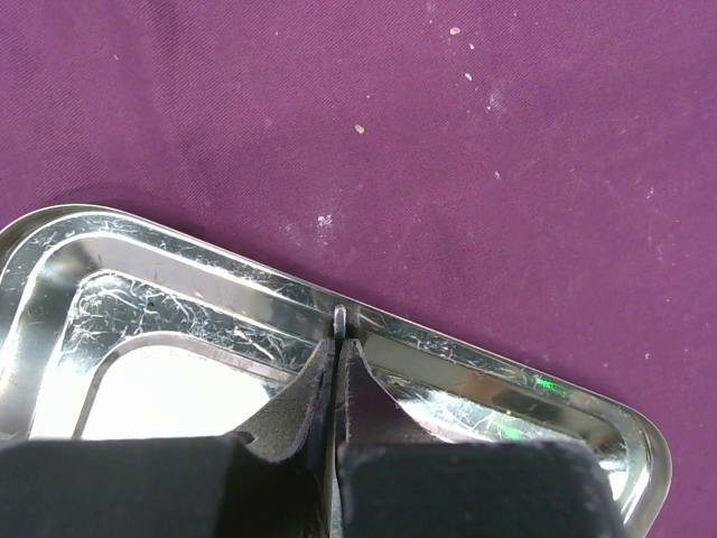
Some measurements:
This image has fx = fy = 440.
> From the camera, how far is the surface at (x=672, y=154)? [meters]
approx. 0.145 meters
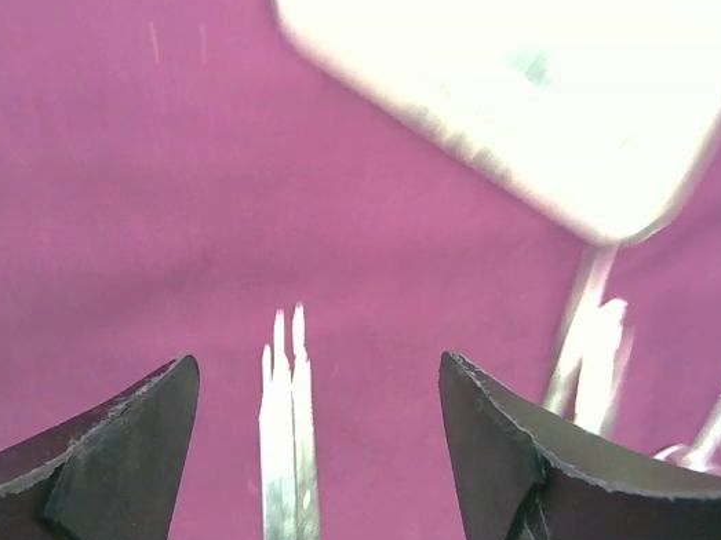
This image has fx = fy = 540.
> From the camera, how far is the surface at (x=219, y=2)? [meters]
approx. 0.262 meters
